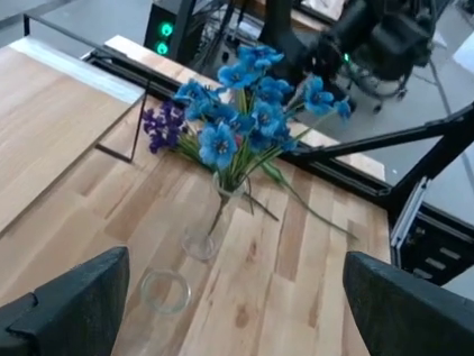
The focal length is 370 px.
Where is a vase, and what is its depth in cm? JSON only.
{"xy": [204, 231], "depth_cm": 59.8}
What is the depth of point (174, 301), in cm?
49.8
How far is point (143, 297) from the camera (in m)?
0.488
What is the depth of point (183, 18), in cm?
195.6
